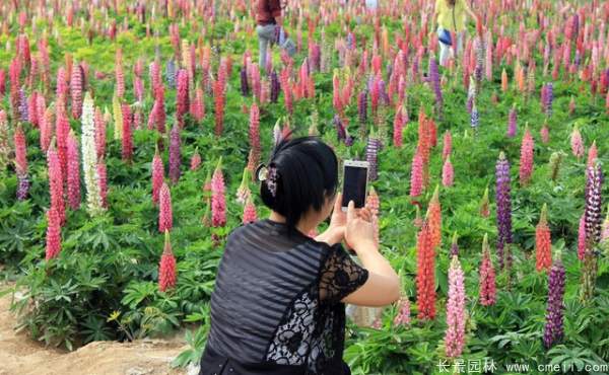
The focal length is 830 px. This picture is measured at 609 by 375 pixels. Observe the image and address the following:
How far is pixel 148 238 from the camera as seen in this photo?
21.8 ft

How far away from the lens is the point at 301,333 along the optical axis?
10.9 feet

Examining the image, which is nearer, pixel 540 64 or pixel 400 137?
pixel 400 137

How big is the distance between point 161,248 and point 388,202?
2116mm

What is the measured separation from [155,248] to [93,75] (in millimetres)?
6403

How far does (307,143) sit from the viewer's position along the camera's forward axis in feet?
10.9

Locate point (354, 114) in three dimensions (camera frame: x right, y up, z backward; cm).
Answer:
(64, 93, -1053)

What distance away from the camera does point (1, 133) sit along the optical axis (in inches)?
321

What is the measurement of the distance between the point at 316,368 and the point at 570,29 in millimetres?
12943

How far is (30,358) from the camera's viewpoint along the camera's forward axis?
5664mm

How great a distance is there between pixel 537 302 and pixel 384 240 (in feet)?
5.59

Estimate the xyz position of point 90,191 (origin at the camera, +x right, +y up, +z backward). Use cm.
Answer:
(-177, -3, -689)

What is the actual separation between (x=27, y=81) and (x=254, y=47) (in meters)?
4.93

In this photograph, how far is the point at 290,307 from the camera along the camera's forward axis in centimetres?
329

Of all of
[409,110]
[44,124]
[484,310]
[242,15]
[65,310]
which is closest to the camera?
[484,310]

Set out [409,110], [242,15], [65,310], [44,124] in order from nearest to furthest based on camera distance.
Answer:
1. [65,310]
2. [44,124]
3. [409,110]
4. [242,15]

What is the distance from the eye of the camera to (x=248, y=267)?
340 cm

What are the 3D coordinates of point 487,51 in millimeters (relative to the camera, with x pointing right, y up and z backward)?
(2758, 2055, -12516)

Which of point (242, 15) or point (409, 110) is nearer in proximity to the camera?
point (409, 110)

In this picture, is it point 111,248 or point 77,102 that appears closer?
point 111,248

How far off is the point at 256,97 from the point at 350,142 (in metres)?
2.18

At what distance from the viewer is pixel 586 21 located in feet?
53.0

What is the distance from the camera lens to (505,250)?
5395 millimetres
